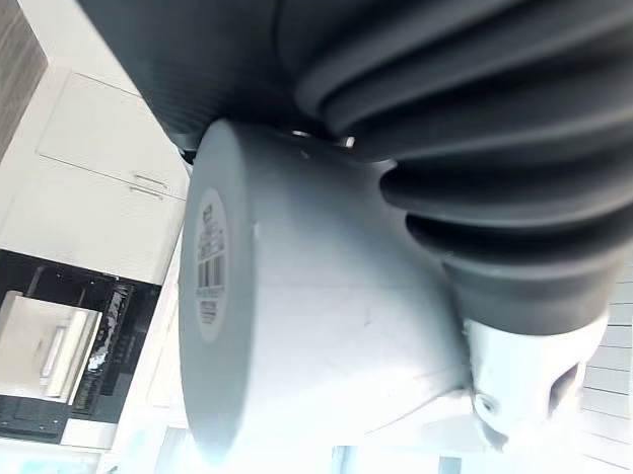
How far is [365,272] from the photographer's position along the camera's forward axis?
69 millimetres

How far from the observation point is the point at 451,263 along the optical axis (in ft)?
0.215

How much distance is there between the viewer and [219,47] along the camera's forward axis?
0.216 ft

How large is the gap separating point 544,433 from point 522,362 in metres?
0.031

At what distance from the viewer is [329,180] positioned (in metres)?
0.074

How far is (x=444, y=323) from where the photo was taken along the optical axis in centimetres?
7.4

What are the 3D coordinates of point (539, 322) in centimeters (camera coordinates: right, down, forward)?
(4.4, 1.7, 6.0)

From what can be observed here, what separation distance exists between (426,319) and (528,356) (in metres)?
0.021

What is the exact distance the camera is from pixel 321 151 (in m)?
0.079

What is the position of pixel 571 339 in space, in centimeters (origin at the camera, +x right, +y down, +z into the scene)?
(5.2, 2.1, 6.0)

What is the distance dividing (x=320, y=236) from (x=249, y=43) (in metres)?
0.042

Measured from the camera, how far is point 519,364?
0.065m

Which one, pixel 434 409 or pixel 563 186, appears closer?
pixel 563 186

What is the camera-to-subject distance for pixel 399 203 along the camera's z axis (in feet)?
0.222

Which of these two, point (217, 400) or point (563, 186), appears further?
point (217, 400)

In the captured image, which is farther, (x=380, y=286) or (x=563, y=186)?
(x=380, y=286)

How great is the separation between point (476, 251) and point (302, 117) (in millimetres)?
55

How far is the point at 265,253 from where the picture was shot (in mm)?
63

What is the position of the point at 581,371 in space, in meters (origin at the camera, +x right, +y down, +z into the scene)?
(0.061, 0.031, 0.068)

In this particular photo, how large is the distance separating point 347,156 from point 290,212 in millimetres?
25
